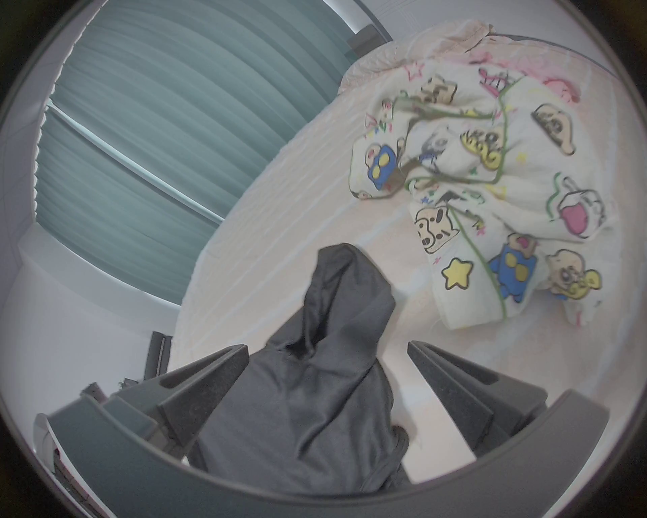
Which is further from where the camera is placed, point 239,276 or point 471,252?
point 239,276

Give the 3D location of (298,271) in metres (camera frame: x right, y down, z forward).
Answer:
(-0.035, 0.018, 0.254)

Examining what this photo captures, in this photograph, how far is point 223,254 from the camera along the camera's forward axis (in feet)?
2.065

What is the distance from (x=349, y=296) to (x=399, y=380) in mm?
88

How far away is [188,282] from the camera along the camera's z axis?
5.777ft

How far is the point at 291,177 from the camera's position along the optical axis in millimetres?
487

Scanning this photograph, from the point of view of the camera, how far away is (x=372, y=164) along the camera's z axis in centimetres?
17.6

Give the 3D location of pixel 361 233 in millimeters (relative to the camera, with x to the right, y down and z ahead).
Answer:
(46, -31, 206)

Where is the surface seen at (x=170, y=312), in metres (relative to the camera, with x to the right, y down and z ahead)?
(-1.989, 0.684, 1.775)

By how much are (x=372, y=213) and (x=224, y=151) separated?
4.459 feet

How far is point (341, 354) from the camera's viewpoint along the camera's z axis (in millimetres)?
140

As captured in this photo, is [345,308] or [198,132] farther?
[198,132]

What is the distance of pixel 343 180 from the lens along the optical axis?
0.938 ft

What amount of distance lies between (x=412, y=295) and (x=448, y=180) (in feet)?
0.352

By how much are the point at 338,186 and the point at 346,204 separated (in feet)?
0.195

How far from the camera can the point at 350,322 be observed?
0.470 feet

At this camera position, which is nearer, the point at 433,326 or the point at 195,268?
the point at 433,326

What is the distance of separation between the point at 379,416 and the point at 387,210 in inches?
7.89

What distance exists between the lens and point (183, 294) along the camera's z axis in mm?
1869

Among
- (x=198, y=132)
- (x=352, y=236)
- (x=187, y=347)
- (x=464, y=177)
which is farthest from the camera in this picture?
(x=198, y=132)

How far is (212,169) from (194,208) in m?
0.374

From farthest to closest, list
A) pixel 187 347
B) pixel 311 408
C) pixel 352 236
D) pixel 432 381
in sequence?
1. pixel 187 347
2. pixel 352 236
3. pixel 311 408
4. pixel 432 381

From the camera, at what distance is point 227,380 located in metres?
0.067
